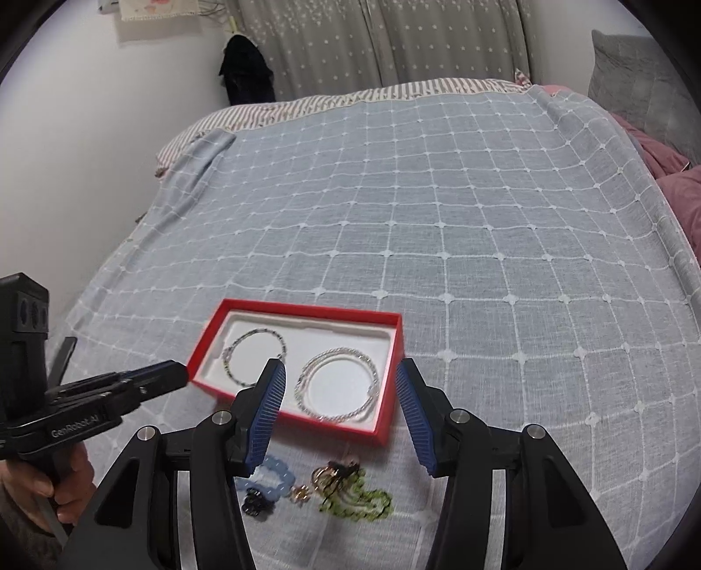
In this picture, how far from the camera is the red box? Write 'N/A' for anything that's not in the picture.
23.3 cm
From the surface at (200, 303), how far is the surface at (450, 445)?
38.1 cm
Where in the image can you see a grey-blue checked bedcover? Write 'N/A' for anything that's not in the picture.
(438, 219)
